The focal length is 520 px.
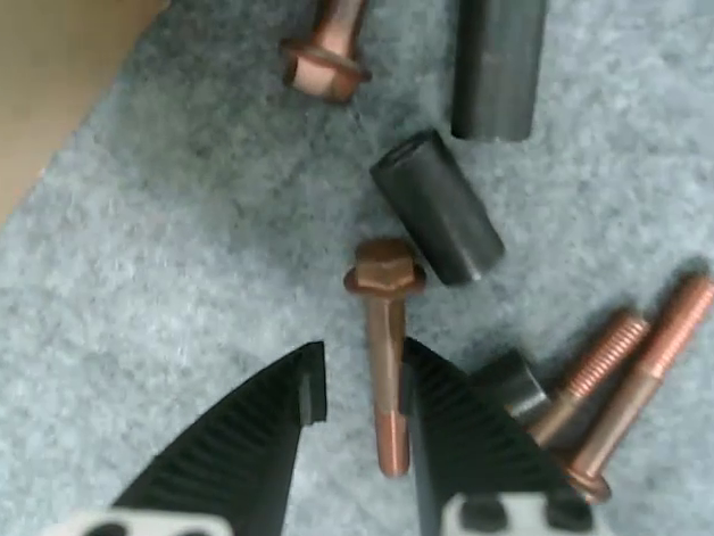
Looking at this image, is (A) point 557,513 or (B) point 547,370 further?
(B) point 547,370

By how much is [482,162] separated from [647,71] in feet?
0.127

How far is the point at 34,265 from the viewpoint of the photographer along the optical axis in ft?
0.455

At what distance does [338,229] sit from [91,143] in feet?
0.207

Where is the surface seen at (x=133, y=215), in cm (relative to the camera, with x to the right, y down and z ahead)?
(-5.9, -1.4, 13.5)

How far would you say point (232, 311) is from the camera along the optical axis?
0.479 feet

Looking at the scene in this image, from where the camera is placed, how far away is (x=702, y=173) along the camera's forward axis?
12.7 cm

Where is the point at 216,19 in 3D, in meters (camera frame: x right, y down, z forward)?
(-0.030, -0.053, 0.109)

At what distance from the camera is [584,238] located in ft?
0.441

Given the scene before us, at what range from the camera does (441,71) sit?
116mm

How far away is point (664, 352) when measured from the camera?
0.457ft

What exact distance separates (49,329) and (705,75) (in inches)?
6.99

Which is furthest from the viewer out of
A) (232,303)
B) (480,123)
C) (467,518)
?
(232,303)

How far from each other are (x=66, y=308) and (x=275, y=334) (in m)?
0.059

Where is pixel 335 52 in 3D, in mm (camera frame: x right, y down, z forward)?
(-4, -43, 104)

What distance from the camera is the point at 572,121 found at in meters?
0.119

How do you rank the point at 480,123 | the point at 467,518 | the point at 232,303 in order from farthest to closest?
the point at 232,303
the point at 480,123
the point at 467,518

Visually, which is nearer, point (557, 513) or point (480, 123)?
point (557, 513)

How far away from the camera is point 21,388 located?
0.155m

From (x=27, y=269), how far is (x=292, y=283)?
0.072 m

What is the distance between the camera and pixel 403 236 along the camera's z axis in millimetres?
136

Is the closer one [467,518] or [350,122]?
[467,518]

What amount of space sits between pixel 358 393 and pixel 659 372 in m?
0.084
